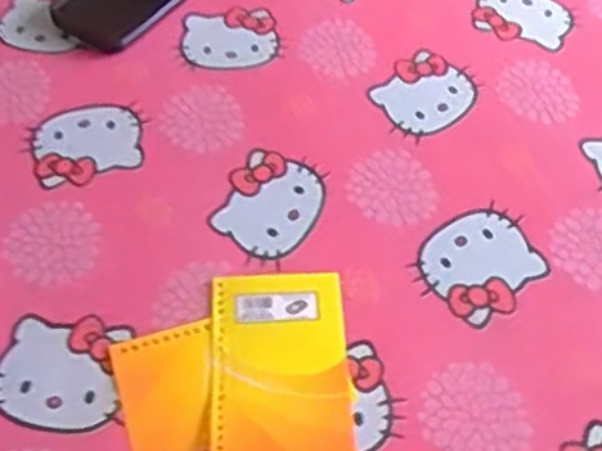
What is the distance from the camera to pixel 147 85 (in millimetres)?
634

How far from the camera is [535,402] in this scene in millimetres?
490

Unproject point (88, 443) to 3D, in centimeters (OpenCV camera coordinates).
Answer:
(-11.9, 12.2, 47.3)

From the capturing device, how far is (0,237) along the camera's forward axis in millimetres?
549

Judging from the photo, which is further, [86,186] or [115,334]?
[86,186]

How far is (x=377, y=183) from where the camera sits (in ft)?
1.925

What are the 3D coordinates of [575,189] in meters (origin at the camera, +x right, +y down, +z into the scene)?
(0.194, -0.026, 0.582)

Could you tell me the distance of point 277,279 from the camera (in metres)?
0.534

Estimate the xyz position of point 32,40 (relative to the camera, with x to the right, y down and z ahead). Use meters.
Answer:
(-0.218, -0.151, 0.663)

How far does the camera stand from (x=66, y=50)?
2.191 feet

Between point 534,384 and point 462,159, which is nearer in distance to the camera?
point 534,384

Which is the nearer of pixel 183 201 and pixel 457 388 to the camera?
pixel 457 388

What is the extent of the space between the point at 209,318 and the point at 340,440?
0.110 metres

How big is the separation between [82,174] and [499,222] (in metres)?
0.294

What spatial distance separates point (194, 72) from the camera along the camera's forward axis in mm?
653

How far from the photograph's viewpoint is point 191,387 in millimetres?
489

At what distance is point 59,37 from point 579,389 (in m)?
0.472

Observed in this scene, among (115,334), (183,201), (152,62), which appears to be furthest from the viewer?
(152,62)

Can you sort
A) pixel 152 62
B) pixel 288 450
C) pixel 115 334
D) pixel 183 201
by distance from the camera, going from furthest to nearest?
pixel 152 62, pixel 183 201, pixel 115 334, pixel 288 450

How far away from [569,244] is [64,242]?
33.8 centimetres

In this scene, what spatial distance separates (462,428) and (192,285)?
18.8 centimetres

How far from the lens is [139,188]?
22.91 inches

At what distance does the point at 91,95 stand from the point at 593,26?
41.7 cm
